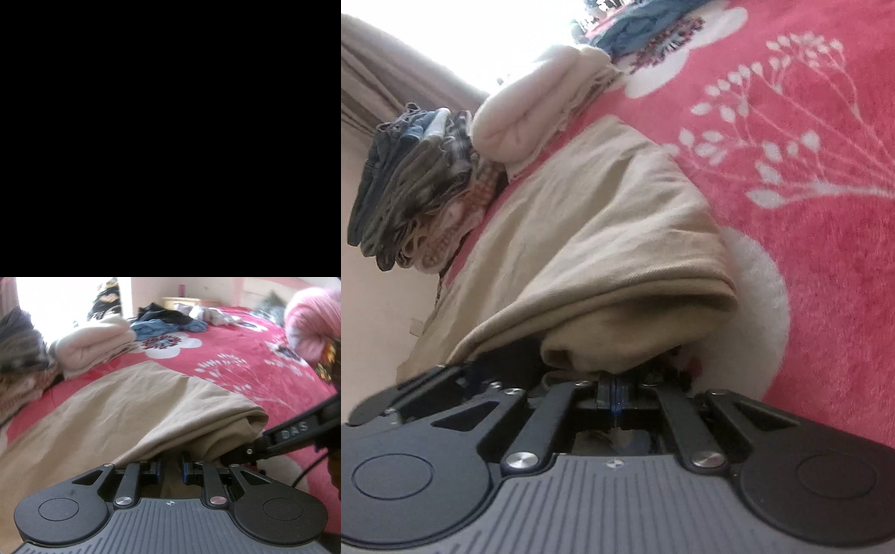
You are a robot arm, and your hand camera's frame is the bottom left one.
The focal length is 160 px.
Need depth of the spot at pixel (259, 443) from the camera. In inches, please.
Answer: It's about 4.8 inches away.
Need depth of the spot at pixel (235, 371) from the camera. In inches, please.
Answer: It's about 12.4 inches away.
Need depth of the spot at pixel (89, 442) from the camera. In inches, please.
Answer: It's about 6.7 inches away.
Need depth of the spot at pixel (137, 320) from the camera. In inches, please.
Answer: It's about 24.4 inches away.
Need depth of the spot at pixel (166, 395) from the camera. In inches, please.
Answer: It's about 8.7 inches away.
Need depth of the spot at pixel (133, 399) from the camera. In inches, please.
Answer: It's about 8.4 inches away.
